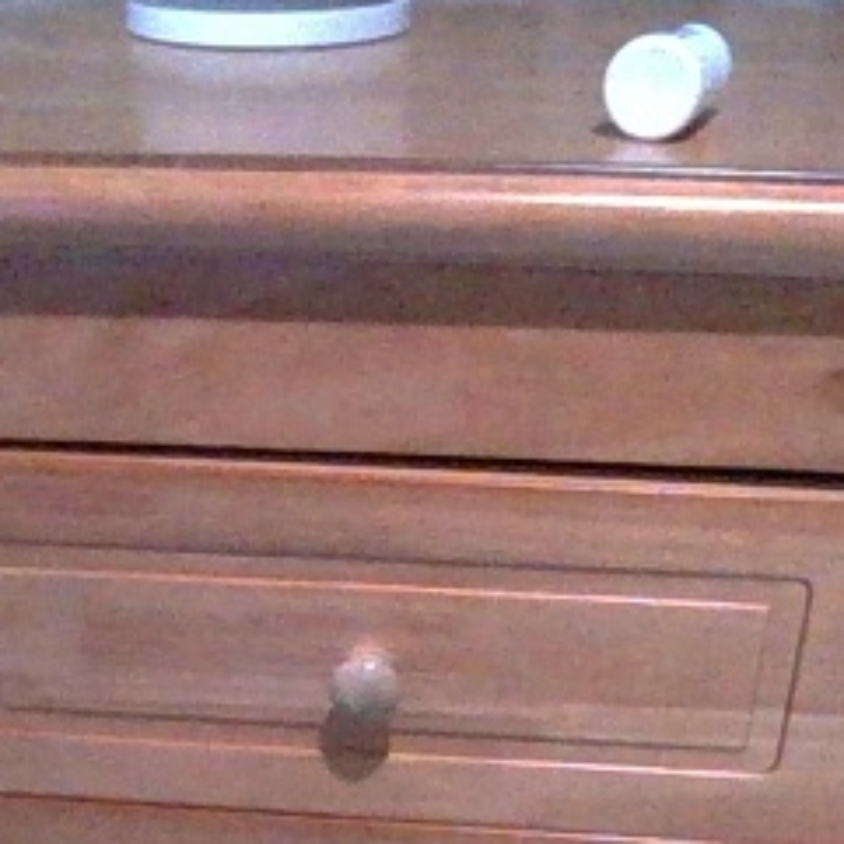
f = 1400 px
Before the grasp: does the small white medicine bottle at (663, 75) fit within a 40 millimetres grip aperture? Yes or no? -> yes
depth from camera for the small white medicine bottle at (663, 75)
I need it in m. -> 0.426 metres
